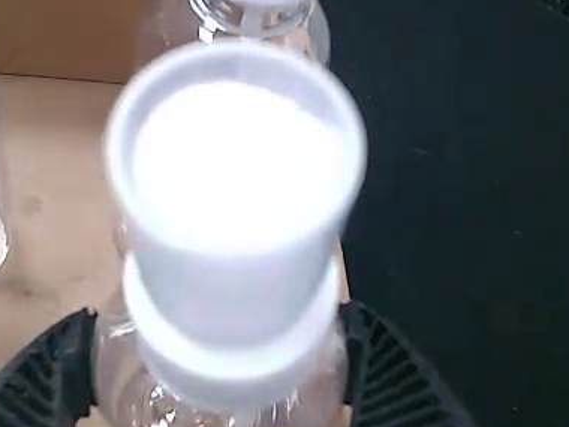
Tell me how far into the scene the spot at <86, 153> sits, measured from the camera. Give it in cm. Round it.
around 22cm

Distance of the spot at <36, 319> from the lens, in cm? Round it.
around 19cm

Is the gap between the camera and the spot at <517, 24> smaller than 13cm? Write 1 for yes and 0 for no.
0

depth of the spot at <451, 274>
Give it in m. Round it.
around 0.23m

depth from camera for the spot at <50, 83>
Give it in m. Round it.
around 0.23m

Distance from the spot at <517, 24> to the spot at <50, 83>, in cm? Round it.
around 20cm

